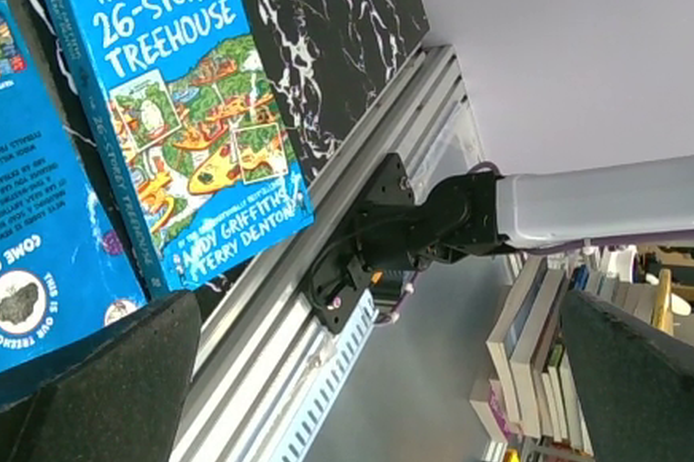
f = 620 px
the blue back cover at x=5, y=268 sideways distance from gripper = 176 mm to the left
the Treehouse paperback at x=175, y=93 sideways distance from gripper = 135 mm to the left
the blue back cover at x=5, y=268 approach depth from the gripper tips = 82 mm
the Treehouse paperback at x=175, y=93 ahead of fingertips along the approach axis = 228 mm
